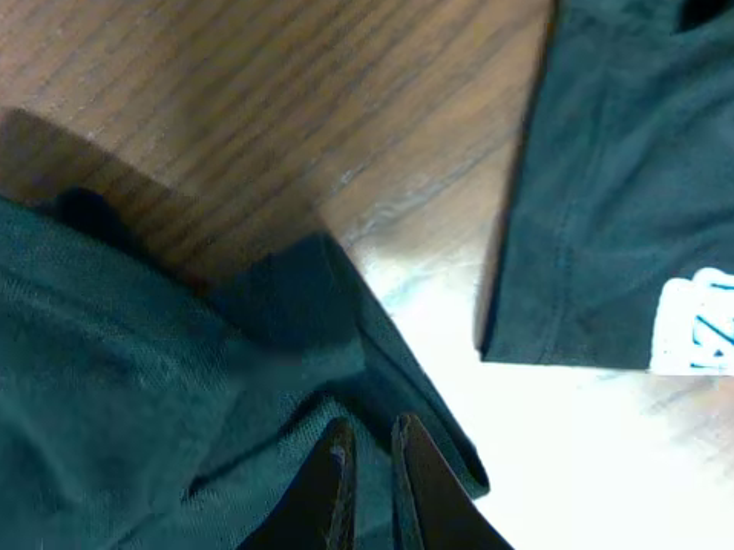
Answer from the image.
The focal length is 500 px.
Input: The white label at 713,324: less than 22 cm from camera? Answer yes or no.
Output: Yes
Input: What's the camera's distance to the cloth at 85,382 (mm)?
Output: The cloth at 85,382 sits about 131 mm away.
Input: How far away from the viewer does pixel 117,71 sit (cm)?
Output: About 11.9 cm.
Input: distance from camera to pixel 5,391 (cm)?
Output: Roughly 13.2 cm from the viewpoint.
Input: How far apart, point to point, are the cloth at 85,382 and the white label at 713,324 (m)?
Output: It comes to 0.171 m.
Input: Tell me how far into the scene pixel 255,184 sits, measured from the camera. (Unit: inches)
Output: Its depth is about 5.0 in.
